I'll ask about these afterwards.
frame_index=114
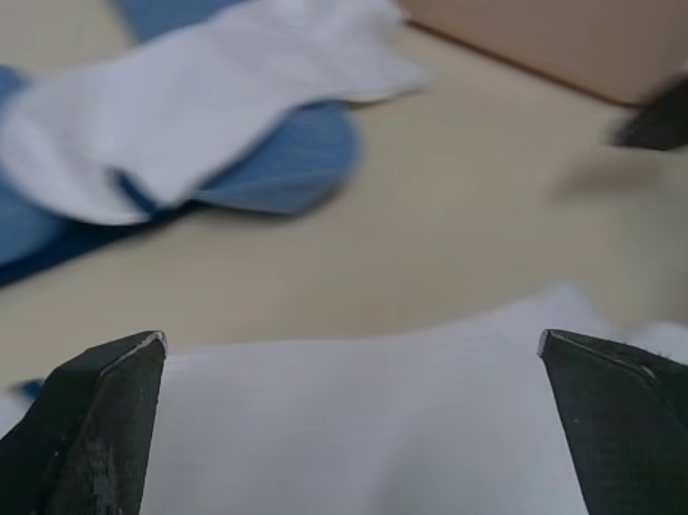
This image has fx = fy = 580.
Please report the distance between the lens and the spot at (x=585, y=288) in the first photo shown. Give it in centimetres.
Approx. 21.0cm.
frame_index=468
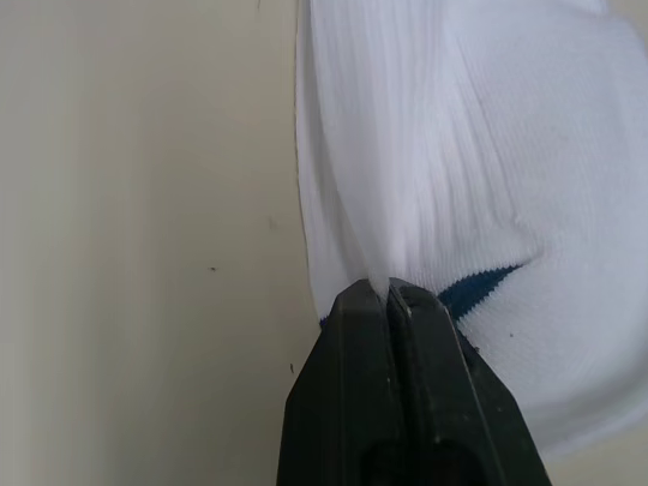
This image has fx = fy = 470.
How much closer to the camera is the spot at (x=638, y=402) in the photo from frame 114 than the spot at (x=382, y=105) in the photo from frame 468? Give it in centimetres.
2.8cm.
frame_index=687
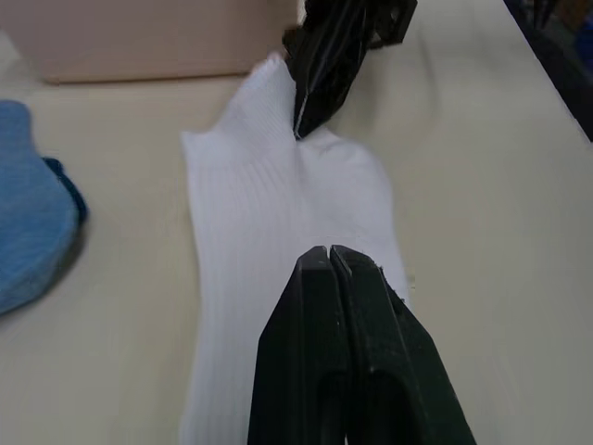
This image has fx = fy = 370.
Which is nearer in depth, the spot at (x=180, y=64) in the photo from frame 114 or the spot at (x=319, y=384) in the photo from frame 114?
The spot at (x=319, y=384) in the photo from frame 114.
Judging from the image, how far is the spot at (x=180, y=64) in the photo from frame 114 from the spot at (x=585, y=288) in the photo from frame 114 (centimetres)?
Approx. 18.0cm.
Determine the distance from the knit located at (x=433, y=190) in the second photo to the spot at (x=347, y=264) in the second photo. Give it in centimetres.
Approx. 2.4cm.
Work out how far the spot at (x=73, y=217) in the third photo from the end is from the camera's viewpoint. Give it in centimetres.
Approx. 18.0cm.
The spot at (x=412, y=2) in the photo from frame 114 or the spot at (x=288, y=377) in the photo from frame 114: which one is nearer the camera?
The spot at (x=288, y=377) in the photo from frame 114.
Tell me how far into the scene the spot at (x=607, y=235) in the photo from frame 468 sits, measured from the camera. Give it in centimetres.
Approx. 9.6cm.
